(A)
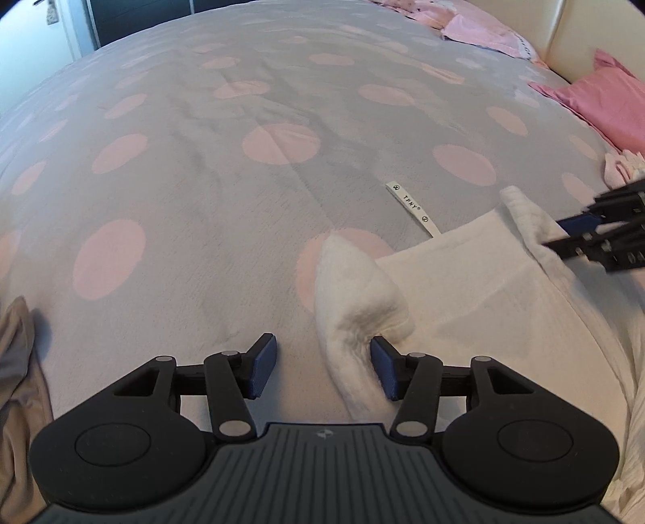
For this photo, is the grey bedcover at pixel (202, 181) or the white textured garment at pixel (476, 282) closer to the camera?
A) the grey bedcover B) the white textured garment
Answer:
B) the white textured garment
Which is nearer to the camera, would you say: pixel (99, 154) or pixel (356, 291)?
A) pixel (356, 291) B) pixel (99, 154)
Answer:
A) pixel (356, 291)
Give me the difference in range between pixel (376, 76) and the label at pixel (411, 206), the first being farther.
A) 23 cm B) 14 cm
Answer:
B) 14 cm
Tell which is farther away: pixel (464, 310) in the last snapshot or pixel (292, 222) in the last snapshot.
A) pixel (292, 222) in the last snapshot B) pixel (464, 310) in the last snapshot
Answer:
A) pixel (292, 222) in the last snapshot
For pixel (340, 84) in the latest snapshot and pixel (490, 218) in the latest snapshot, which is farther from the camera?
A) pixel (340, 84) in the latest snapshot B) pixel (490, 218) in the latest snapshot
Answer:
A) pixel (340, 84) in the latest snapshot
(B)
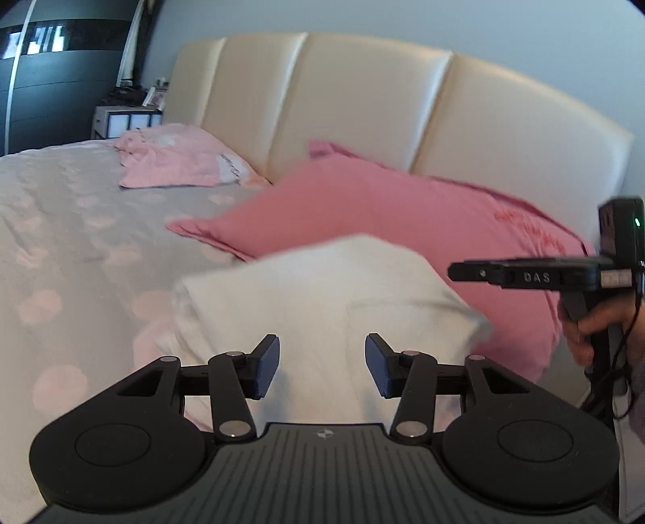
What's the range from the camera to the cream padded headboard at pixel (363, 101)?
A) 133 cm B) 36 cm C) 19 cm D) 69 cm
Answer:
D) 69 cm
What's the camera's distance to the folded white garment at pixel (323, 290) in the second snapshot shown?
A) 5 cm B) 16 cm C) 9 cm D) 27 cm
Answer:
D) 27 cm
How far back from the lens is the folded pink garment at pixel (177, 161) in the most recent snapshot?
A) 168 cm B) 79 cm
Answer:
B) 79 cm
